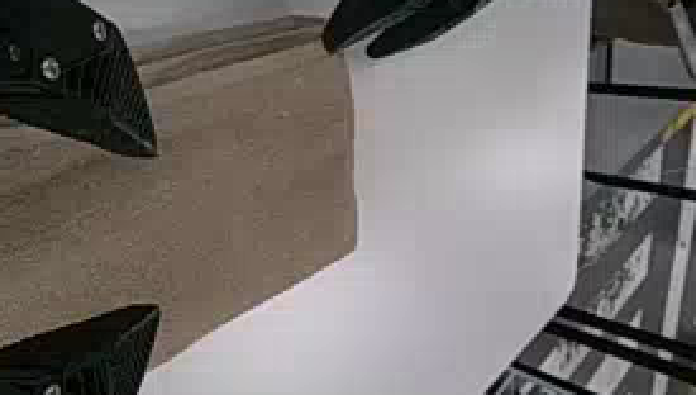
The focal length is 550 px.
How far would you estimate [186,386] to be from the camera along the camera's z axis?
0.359 meters

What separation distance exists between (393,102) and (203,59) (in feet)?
0.617

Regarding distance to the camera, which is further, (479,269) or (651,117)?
(651,117)

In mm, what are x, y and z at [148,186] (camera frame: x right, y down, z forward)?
(-109, -6, 300)

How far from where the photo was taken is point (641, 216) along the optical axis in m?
3.943

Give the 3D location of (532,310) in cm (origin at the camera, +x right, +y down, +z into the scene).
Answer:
(25.9, 15.9, 76.0)

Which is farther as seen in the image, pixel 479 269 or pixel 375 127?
pixel 479 269

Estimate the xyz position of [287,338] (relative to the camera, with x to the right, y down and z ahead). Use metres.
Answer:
(-0.047, 0.109, 0.419)

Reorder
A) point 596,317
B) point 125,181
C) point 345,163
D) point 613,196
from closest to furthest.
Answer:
1. point 125,181
2. point 345,163
3. point 596,317
4. point 613,196

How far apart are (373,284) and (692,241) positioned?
6.013 m

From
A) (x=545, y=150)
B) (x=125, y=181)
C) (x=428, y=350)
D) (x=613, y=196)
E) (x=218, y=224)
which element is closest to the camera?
(x=125, y=181)

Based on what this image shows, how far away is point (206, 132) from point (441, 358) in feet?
1.307

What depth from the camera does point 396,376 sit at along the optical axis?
1.772 feet

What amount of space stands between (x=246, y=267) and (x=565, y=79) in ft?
1.679

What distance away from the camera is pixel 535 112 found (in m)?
0.644

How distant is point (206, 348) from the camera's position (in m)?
0.366

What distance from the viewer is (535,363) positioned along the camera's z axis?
10.009 ft

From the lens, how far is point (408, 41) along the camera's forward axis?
1.331ft

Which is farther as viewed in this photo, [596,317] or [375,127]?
[596,317]

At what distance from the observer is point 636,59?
10.122 feet

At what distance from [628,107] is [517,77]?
9.940 ft

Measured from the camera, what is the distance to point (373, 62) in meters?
0.432

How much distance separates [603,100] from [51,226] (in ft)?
10.129
